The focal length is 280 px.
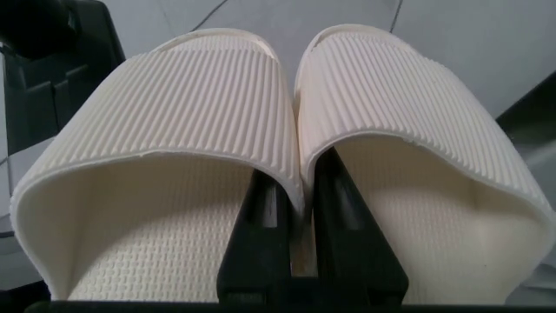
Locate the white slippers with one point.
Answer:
[261,113]

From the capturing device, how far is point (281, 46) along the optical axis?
0.837 meters
